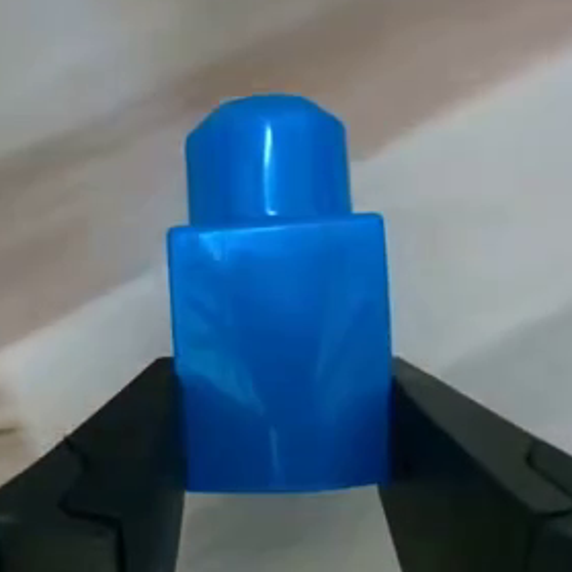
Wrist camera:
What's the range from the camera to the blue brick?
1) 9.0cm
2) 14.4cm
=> 1
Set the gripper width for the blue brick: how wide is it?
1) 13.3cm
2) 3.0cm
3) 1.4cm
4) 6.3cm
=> 2
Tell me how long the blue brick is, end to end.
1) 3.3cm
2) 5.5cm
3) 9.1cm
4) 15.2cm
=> 2
